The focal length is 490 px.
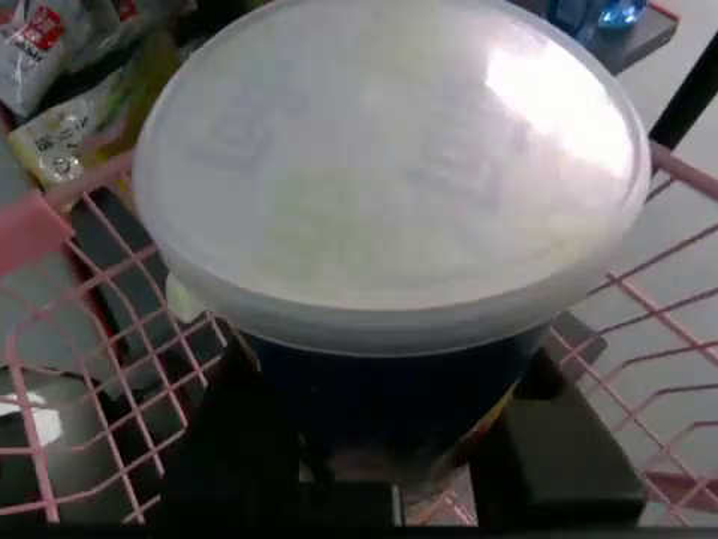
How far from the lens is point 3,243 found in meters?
0.222

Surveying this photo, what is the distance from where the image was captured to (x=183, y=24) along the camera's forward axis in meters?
0.595

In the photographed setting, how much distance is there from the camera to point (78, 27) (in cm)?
53.4

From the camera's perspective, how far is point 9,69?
1.683 feet

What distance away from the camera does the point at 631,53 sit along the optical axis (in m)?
0.569

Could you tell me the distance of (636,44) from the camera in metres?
0.566

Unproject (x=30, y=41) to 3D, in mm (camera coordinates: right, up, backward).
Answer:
(-360, 251, -514)

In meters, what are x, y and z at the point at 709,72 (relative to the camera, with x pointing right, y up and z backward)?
(0.293, 0.165, -0.421)

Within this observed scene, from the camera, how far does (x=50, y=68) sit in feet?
1.735

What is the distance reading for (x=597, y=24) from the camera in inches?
21.86

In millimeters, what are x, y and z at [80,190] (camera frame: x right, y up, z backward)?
(-135, 38, -228)

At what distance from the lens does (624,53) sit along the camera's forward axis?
562 mm
